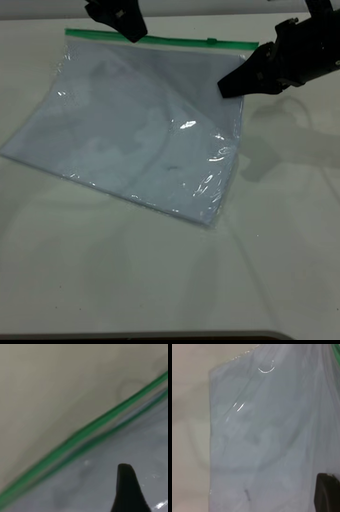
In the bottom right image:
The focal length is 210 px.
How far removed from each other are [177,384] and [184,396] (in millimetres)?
45

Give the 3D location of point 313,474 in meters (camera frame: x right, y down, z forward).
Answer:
(0.053, 0.043, 0.196)

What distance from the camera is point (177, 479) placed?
0.301 meters

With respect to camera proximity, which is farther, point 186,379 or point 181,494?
point 186,379

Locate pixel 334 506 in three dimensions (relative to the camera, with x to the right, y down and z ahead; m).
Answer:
(0.033, 0.033, 0.090)

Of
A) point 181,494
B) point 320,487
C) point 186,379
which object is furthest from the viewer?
point 186,379

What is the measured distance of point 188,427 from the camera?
34.4cm

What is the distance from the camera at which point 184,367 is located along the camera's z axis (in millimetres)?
428

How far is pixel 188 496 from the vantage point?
0.280 meters

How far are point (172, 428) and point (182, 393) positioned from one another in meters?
0.073

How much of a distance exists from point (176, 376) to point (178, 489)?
0.778 ft

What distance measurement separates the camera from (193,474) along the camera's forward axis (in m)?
0.295

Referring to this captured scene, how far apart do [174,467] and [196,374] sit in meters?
0.181

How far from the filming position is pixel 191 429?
34.0cm

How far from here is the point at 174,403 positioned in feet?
1.275

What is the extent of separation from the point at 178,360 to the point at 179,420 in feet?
0.530

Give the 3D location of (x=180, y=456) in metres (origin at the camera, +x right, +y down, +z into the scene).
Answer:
(-0.114, 0.043, 0.321)

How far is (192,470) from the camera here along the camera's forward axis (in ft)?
0.978

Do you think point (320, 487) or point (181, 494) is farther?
point (181, 494)

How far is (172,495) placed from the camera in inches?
11.44

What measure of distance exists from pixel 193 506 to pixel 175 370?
28.8 centimetres

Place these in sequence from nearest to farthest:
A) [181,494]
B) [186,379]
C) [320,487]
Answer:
1. [320,487]
2. [181,494]
3. [186,379]
